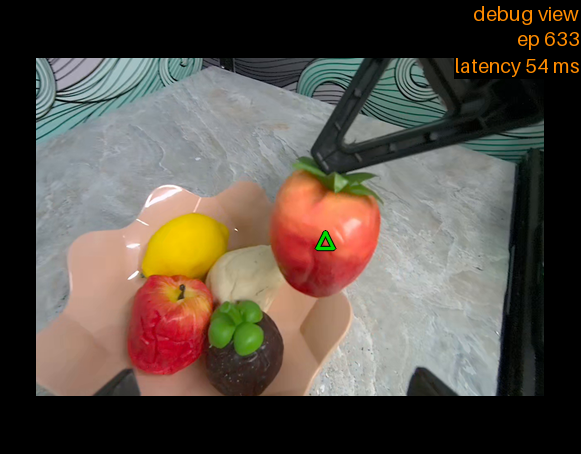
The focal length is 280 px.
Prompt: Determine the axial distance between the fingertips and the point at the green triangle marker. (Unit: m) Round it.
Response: I'd say 0.05 m.

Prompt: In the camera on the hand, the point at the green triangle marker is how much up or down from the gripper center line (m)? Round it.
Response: The point at the green triangle marker is 0.02 m up.

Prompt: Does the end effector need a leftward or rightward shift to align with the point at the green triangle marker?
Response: Right.

